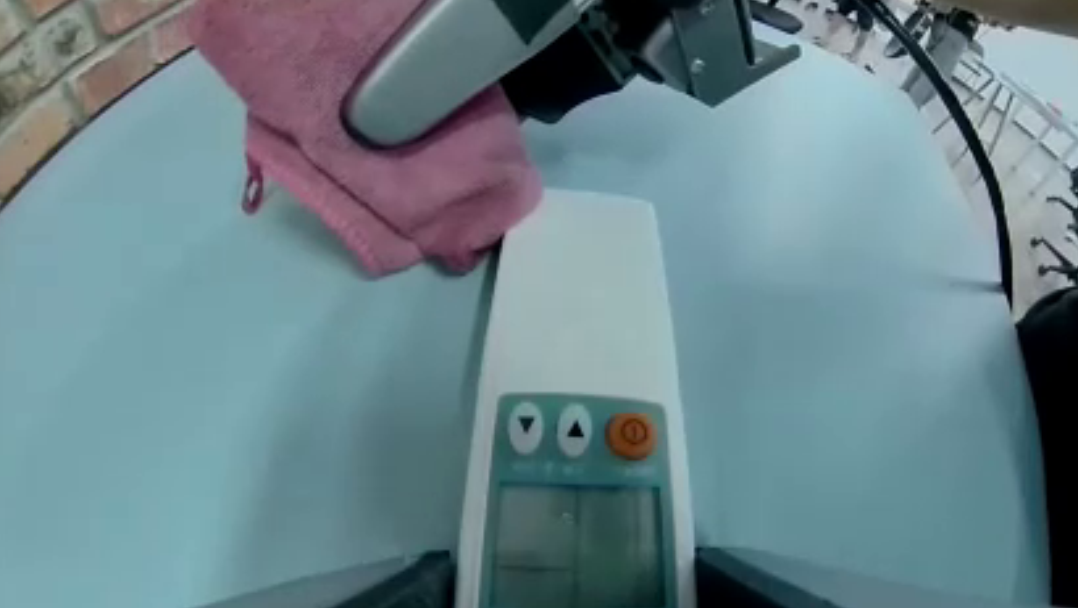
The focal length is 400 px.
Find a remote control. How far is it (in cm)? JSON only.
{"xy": [569, 461], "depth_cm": 9.6}
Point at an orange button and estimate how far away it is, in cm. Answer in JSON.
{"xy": [627, 435], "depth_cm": 9.8}
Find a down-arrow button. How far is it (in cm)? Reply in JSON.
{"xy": [524, 435], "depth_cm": 9.8}
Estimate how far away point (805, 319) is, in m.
0.157
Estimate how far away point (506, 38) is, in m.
0.097
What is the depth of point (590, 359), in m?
0.108
